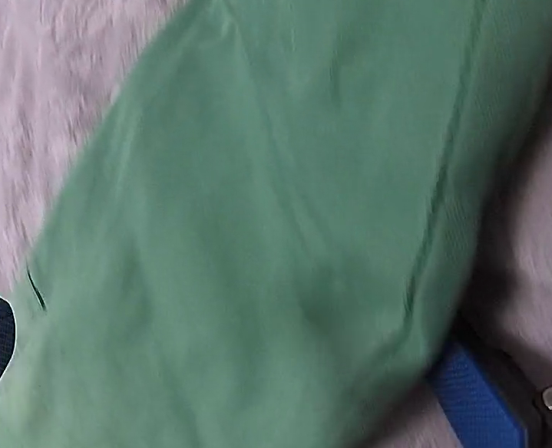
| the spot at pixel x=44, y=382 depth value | 21.4 centimeters. |
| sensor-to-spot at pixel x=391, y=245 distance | 9.9 centimeters. |
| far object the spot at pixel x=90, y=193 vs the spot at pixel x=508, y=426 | The spot at pixel x=90, y=193. |
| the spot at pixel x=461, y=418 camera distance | 9.0 centimeters. |
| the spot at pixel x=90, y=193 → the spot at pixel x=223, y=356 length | 9.2 centimeters. |
